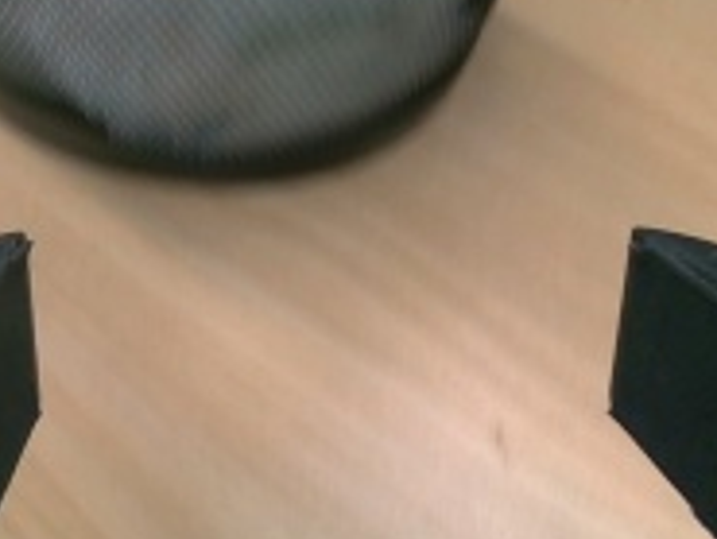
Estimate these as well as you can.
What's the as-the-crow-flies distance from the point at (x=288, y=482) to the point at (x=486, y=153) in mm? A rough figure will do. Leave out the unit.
129
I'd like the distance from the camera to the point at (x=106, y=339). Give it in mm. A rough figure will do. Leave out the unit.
213
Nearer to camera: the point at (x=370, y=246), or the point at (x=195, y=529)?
point at (x=195, y=529)
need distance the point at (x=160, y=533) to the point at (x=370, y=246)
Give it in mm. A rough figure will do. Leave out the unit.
100
